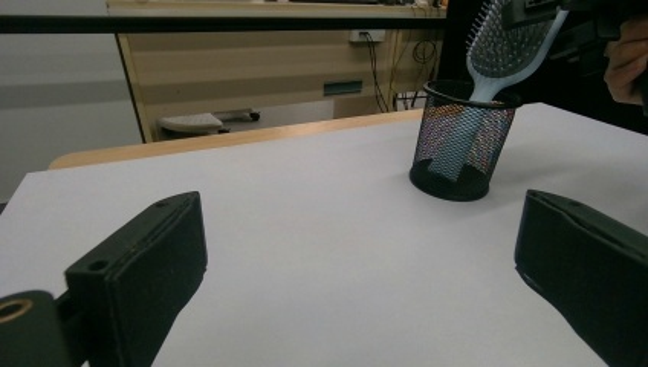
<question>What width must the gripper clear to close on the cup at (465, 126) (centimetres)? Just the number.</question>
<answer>8</answer>
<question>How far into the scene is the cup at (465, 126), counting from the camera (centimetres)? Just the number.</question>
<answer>29</answer>
